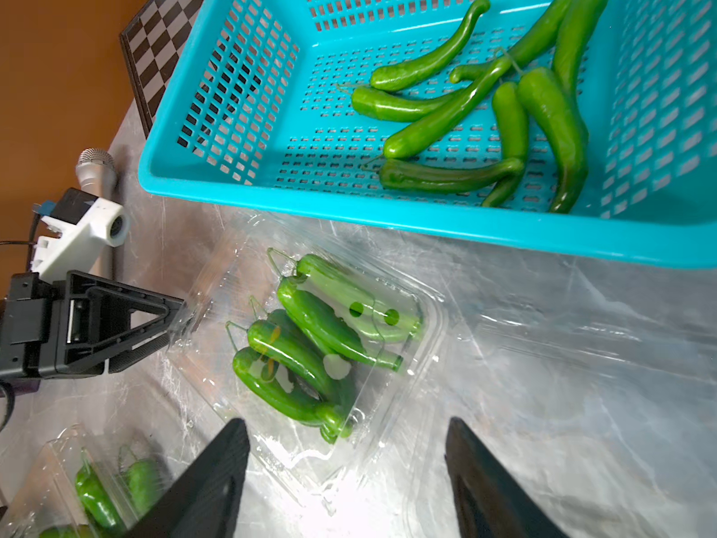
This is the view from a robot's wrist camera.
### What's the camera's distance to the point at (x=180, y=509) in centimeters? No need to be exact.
Approximately 6 centimetres

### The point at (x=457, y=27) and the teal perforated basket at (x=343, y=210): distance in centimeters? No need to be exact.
Approximately 23 centimetres

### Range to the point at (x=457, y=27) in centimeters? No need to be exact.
Approximately 27 centimetres

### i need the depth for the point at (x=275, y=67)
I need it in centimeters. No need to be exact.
Approximately 31 centimetres

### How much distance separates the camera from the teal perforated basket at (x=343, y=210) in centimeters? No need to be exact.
Approximately 15 centimetres

